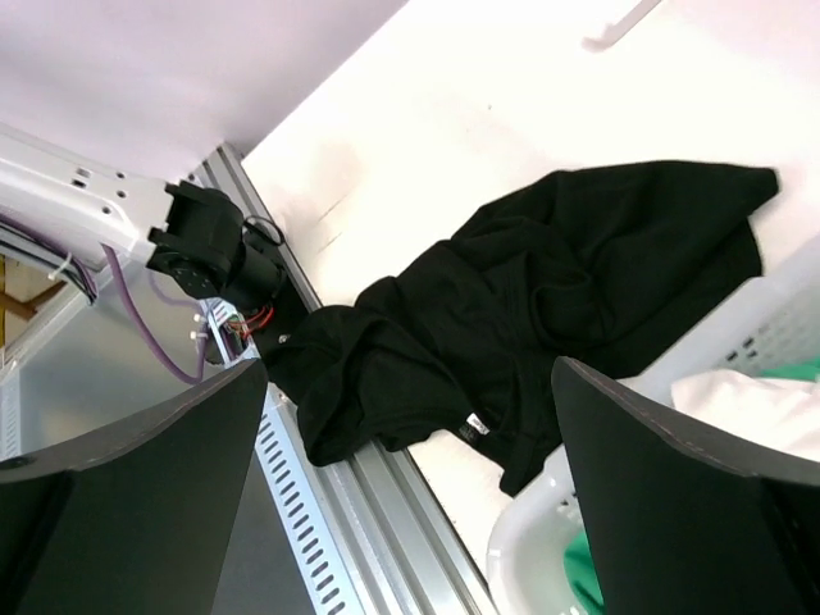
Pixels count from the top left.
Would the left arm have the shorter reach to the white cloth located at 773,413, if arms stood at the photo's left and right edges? No.
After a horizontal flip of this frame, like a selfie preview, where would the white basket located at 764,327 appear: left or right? Left.
